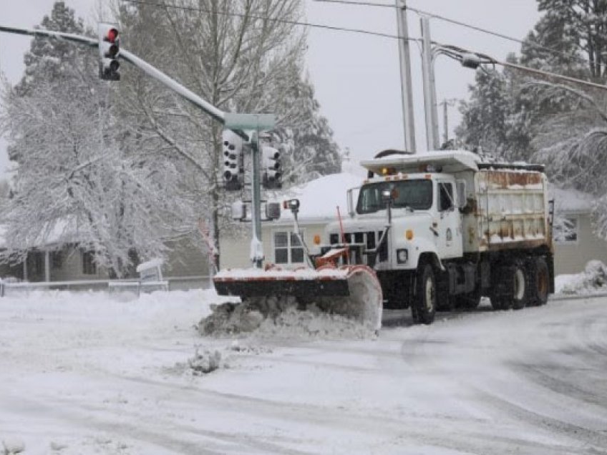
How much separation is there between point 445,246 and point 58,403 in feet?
29.7

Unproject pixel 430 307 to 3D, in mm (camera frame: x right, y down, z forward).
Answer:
(2242, 1408, 14992)

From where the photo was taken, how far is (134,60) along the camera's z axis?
1645cm

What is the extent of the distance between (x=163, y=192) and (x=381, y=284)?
58.5 feet

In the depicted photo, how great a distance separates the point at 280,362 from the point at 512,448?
475 centimetres

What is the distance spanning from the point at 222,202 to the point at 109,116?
708 cm

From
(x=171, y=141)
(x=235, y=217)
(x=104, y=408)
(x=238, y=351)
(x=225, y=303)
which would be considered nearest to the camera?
(x=104, y=408)

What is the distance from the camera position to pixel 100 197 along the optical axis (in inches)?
1167

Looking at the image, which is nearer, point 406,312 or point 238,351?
point 238,351

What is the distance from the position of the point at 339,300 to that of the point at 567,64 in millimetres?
29199

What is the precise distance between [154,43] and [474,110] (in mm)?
33676

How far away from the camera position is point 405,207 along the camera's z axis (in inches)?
615

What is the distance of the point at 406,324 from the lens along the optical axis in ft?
50.3

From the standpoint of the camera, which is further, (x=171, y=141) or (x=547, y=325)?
(x=171, y=141)

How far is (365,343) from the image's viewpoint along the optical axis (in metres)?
12.4

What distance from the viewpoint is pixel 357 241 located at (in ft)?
48.4

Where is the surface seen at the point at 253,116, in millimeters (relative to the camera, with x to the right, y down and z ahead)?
(-1018, -2245, 17141)

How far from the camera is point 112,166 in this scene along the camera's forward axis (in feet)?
95.8

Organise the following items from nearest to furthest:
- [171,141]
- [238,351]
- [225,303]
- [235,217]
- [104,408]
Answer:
1. [104,408]
2. [238,351]
3. [225,303]
4. [235,217]
5. [171,141]

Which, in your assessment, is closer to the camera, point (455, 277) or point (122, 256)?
point (455, 277)

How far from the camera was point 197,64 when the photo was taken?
79.2 feet

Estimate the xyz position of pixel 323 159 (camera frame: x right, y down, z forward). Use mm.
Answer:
(1607, -5328, 66938)

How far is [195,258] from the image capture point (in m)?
37.8
